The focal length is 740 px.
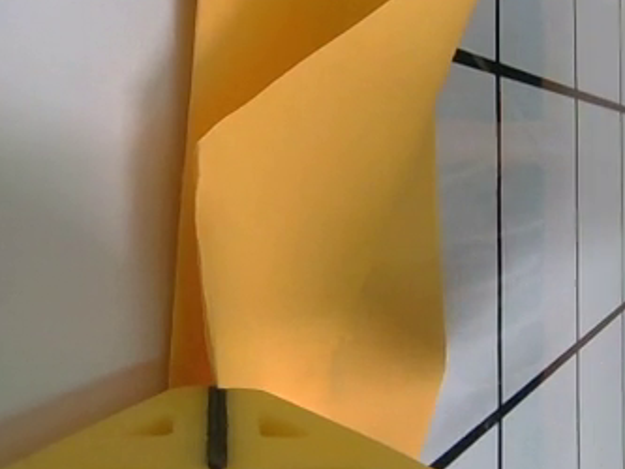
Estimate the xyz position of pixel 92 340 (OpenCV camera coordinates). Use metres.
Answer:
(-0.027, 0.013, 0.090)

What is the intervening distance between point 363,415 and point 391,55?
0.066 metres

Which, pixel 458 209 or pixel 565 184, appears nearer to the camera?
pixel 458 209

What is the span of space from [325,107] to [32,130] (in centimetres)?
5.1

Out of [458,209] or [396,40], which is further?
[458,209]

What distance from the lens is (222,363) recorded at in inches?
4.16

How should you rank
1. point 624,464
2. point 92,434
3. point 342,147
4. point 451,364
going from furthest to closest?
point 624,464
point 451,364
point 342,147
point 92,434

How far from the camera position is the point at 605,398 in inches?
14.47

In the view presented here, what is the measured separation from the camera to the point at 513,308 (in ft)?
0.790

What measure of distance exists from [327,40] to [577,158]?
0.715 feet

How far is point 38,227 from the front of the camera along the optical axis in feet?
0.266

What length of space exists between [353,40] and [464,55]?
8.7cm

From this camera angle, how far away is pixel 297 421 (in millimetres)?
84

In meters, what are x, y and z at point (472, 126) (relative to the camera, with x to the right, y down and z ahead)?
(0.042, -0.029, 0.205)

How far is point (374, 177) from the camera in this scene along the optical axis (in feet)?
0.437

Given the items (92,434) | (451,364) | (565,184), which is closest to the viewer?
(92,434)

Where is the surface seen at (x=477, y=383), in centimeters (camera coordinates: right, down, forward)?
(4.4, 4.0, 21.5)

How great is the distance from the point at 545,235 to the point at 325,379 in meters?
0.162

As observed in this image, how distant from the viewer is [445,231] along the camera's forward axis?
0.620ft

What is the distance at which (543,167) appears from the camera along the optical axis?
0.879 feet

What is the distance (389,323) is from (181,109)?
0.068 m

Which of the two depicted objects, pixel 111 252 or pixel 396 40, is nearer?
pixel 111 252

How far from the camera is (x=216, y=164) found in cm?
10.2
